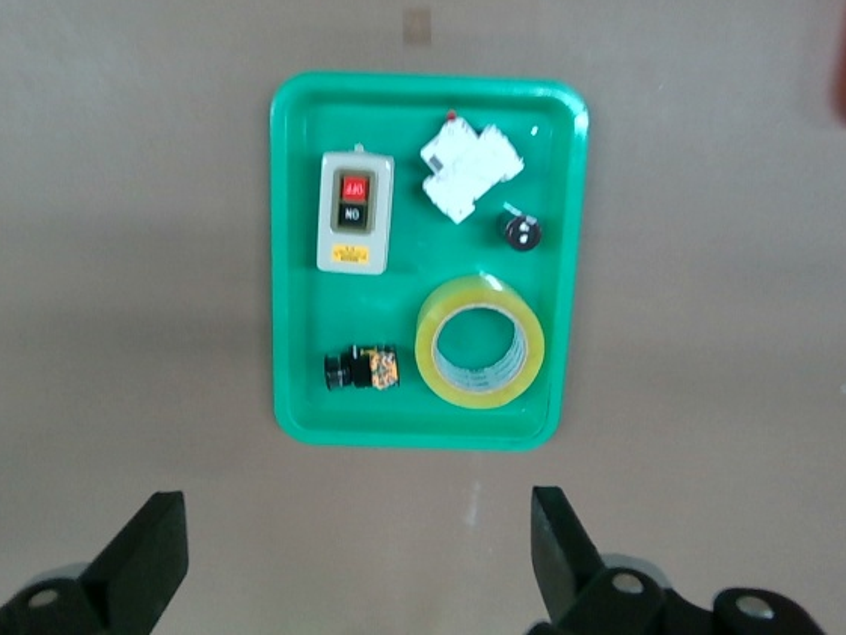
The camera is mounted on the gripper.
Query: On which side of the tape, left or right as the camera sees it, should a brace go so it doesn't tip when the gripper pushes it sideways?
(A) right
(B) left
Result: (A) right
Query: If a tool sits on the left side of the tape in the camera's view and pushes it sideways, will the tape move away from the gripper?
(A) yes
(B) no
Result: (A) yes
